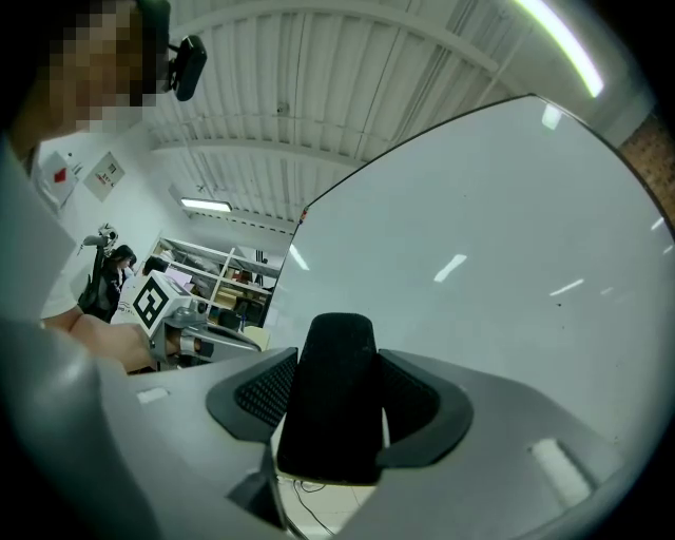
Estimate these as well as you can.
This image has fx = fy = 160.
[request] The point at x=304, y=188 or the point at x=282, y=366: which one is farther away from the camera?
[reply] The point at x=304, y=188 is deeper.
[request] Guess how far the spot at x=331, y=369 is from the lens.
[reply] About 9.9 cm from the camera.
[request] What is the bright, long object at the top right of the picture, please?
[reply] A ceiling light
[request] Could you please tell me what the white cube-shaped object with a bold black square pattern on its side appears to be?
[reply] It appears to be a cube bearing a fiducial tracking marker.
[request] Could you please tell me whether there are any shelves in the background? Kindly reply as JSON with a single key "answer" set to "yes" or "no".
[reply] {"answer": "yes"}
